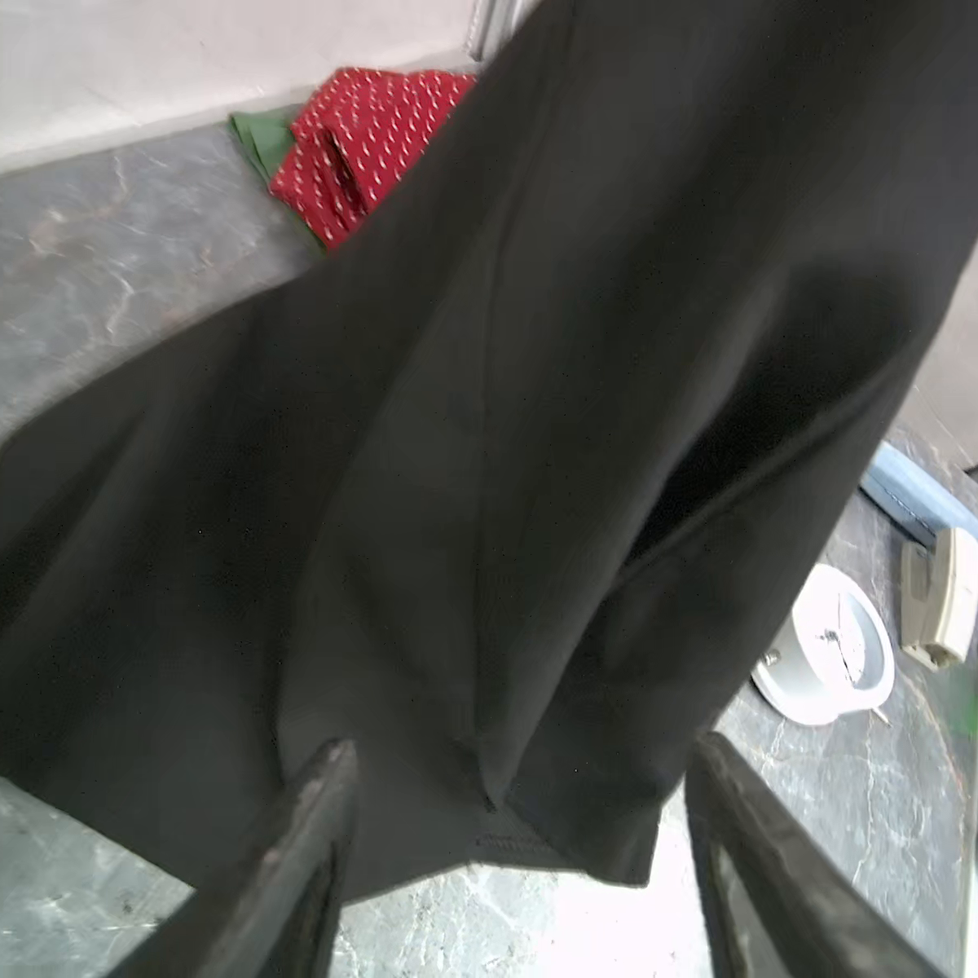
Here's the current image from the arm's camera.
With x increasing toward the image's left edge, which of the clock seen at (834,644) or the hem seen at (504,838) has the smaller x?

the clock

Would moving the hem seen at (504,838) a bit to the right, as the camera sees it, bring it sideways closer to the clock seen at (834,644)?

yes

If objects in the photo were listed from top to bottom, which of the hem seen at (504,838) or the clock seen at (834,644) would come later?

the hem

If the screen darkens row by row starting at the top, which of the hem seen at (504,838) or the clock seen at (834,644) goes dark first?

the clock

